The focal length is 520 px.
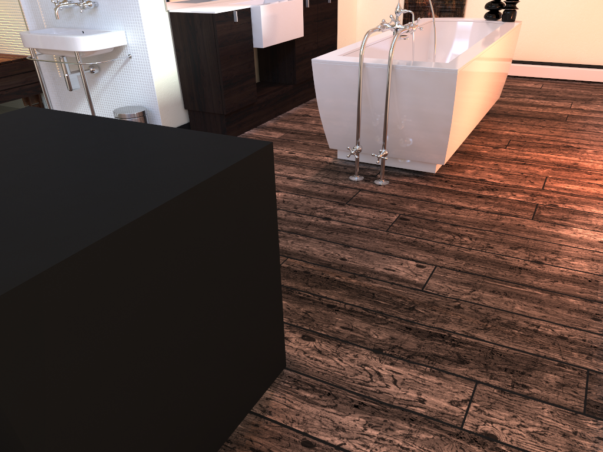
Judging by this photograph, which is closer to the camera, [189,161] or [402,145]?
[189,161]

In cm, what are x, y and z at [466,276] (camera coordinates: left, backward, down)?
(-68, -215, 12)

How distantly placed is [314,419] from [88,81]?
3.20m

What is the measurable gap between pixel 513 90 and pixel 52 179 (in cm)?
479

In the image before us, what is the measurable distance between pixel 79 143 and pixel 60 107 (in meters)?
3.15

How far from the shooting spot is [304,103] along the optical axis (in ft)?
15.3

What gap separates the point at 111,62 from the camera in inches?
140

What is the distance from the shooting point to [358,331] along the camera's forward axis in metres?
1.87

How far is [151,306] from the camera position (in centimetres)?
101

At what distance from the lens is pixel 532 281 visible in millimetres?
2113

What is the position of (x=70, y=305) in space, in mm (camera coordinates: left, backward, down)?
(366, -828, 93)

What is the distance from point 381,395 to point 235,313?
579 millimetres

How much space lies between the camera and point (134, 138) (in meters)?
1.31

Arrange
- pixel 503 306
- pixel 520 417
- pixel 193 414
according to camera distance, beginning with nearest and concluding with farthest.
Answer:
pixel 193 414
pixel 520 417
pixel 503 306

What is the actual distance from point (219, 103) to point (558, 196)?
2227 millimetres

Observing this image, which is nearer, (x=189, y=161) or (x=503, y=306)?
(x=189, y=161)

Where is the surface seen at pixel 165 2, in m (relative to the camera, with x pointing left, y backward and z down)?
(0.88, -3.40, -1.60)

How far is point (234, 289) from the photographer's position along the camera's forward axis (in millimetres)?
1278

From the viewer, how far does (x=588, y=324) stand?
6.13ft

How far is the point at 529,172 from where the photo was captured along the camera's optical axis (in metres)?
3.12

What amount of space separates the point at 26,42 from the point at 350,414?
3189 mm

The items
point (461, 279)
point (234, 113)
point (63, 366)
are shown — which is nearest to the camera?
point (63, 366)

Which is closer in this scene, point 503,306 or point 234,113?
point 503,306
